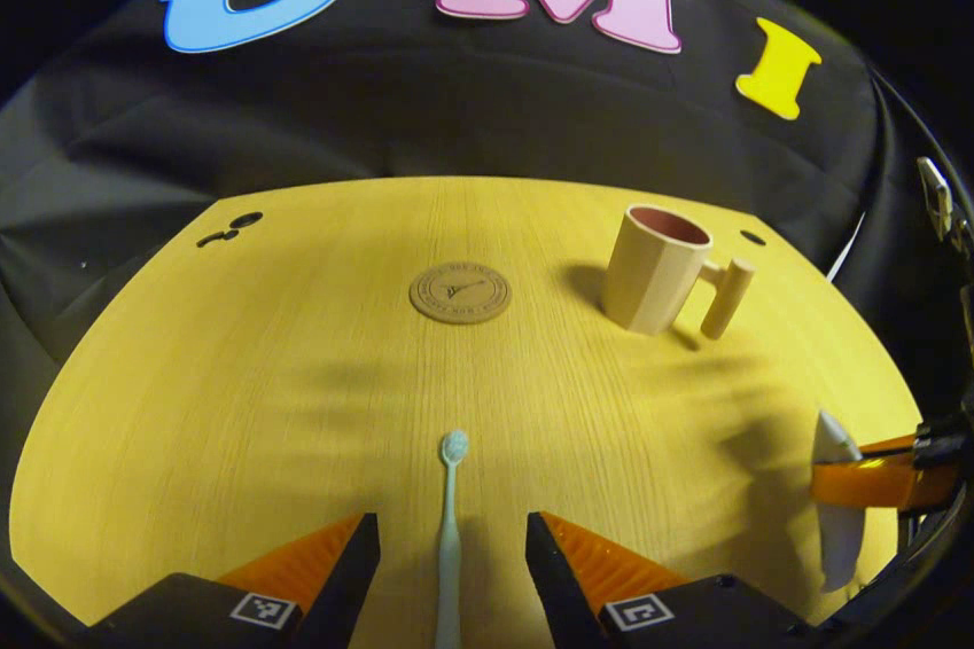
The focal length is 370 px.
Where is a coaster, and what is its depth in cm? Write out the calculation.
Location: (460, 291)
Edges: (407, 292), (511, 292)
Size in the image = 511 − 407 = 104 px
Physical size ≈ 9.5 cm
Distance from the camera = focal length × physical size ÷ size in the image = 370 × 9.5 ÷ 104 = 33.8 cm
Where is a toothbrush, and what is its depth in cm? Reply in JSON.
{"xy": [446, 562], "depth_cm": 16.4}
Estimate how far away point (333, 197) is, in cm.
51.1
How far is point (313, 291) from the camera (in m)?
0.333
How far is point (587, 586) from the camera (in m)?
0.085
